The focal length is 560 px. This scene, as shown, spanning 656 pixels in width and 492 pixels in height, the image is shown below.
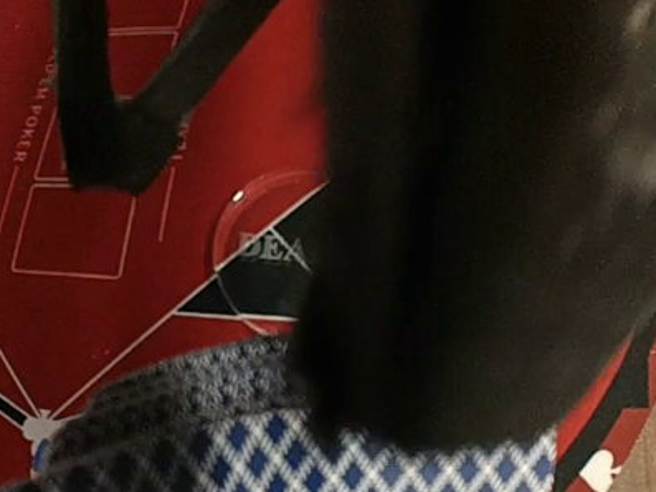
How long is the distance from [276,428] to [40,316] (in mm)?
160

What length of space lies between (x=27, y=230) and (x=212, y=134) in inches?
3.10

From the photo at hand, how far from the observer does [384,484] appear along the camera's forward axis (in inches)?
2.08

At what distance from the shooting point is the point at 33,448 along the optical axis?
0.161 metres

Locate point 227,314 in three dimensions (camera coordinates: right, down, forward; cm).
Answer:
(-3.3, 2.2, 17.8)

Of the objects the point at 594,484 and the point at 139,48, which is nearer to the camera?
the point at 594,484

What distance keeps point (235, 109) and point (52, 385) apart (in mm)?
120

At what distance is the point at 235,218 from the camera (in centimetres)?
18.8

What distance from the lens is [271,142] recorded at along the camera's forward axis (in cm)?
20.1

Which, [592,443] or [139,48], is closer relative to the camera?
[592,443]

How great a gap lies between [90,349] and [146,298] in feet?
0.086

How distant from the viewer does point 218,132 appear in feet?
0.663

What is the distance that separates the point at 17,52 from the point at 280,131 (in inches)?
5.32

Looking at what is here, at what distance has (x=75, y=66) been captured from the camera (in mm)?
89

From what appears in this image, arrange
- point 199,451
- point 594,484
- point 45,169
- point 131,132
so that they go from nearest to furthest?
point 199,451 < point 131,132 < point 594,484 < point 45,169

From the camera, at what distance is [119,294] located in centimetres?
18.0

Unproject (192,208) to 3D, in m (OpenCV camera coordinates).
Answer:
(-0.047, -0.013, 0.191)

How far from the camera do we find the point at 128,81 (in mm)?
211

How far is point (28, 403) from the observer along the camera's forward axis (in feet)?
0.546

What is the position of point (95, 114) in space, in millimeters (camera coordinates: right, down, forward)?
(-42, -24, 93)

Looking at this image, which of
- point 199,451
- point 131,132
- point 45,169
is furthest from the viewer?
point 45,169

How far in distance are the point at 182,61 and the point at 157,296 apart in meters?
0.099

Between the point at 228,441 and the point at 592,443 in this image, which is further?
the point at 592,443
